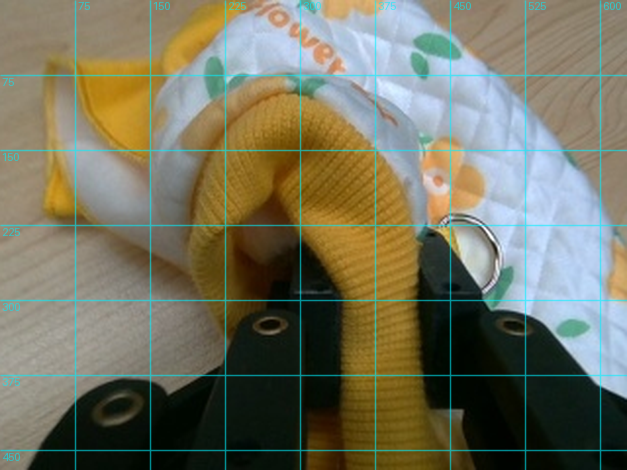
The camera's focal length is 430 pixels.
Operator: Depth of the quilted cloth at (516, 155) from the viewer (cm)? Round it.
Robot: 12
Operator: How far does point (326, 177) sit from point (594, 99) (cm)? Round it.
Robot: 19
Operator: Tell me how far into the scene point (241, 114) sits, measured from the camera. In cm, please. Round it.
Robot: 8
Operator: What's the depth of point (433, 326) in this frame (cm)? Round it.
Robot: 7
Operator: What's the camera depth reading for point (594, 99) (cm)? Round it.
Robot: 20
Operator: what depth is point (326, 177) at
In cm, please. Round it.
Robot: 8
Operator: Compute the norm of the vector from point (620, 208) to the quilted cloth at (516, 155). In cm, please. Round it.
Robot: 8
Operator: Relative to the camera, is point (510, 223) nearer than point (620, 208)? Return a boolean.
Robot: true
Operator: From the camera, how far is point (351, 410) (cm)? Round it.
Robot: 8
